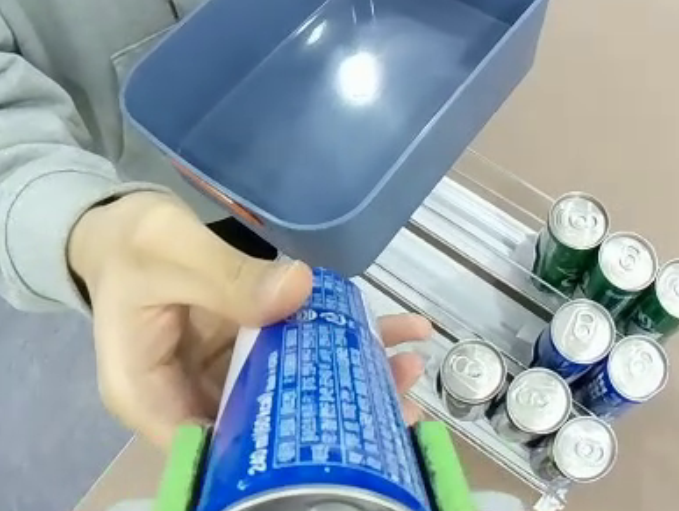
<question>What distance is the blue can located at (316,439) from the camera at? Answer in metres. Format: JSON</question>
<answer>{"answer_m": 0.112}</answer>
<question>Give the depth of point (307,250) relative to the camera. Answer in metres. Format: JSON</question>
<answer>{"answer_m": 0.364}</answer>
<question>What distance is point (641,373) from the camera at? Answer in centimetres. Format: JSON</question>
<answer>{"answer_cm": 44.5}</answer>
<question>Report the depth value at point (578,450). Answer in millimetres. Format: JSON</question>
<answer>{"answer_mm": 447}</answer>
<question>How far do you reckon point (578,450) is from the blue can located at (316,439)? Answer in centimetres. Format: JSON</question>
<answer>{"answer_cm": 40.1}</answer>
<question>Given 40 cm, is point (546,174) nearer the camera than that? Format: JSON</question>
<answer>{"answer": false}</answer>
